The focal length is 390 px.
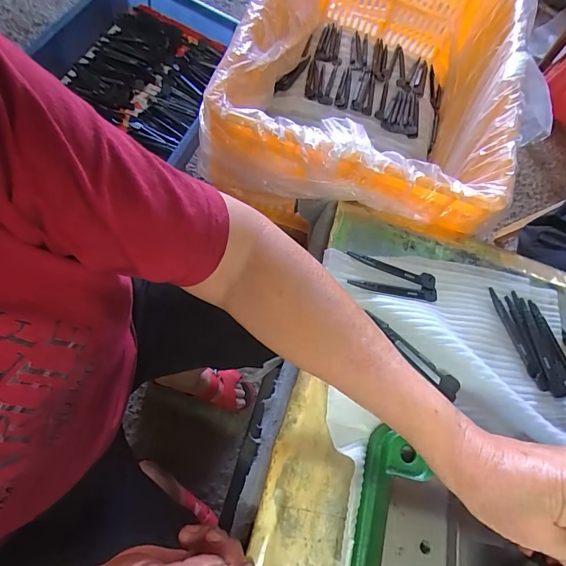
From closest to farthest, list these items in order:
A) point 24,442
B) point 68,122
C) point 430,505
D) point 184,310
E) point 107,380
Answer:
point 68,122 < point 24,442 < point 430,505 < point 107,380 < point 184,310

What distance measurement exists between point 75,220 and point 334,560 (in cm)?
30.6

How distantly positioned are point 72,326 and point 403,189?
0.346 m

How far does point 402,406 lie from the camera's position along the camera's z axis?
253mm

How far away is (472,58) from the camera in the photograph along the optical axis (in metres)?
0.601

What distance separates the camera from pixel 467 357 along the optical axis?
1.183ft

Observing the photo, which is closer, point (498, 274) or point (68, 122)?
point (68, 122)

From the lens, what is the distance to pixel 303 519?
0.306 metres

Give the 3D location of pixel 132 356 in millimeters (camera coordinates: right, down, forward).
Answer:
(-160, 78, 413)

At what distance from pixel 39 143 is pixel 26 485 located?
24.2cm

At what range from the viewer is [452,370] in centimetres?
36.0

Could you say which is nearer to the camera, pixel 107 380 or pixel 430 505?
pixel 430 505

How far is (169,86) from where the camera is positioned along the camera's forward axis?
2.207 ft

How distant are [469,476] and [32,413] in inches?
11.19

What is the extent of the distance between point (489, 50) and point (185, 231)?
551 millimetres

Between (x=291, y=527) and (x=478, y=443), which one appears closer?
(x=478, y=443)

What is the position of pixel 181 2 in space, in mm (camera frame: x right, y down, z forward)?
(-177, -491, 679)

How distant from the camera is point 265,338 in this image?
0.284 meters

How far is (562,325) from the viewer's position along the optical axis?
0.413 meters

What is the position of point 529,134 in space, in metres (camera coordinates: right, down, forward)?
(0.434, -0.262, 0.681)

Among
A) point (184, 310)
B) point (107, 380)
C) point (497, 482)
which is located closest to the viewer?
point (497, 482)

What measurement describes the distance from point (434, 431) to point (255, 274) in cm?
15.3

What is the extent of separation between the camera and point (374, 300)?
14.98 inches
